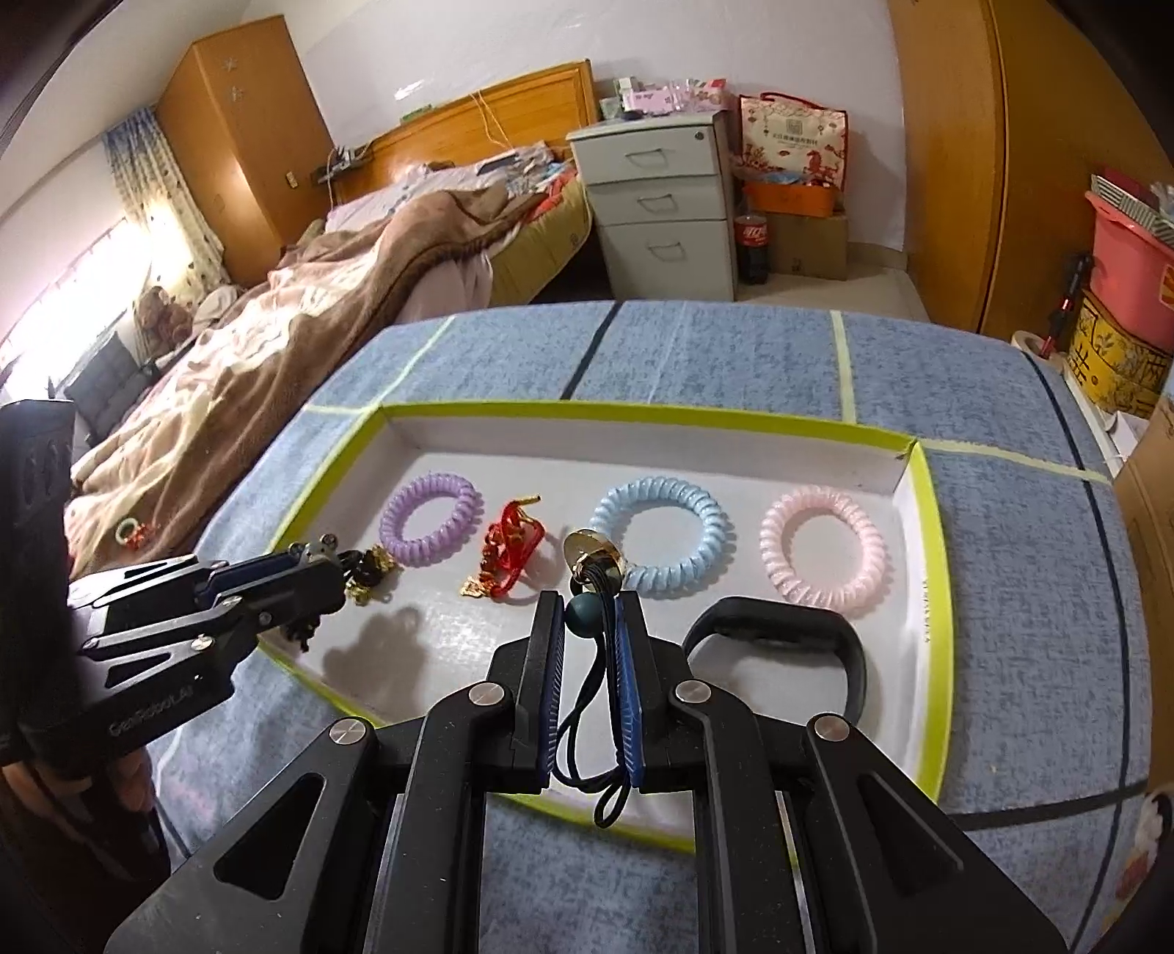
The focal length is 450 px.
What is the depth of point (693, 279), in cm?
118.8
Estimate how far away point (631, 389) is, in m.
0.243
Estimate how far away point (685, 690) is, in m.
0.075
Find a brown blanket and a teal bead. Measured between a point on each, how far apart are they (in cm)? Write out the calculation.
Brown blanket: pixel (197, 435), depth ≈ 50.0 cm
Teal bead: pixel (585, 610), depth ≈ 11.2 cm
Difference in the image plane ≈ 60.4 cm
Depth difference = 50.0 − 11.2 = 38.8 cm
Straight-line distance = √(difference in the image plane² + depth difference²) = √(60.4² + 38.8²) = 71.8 cm
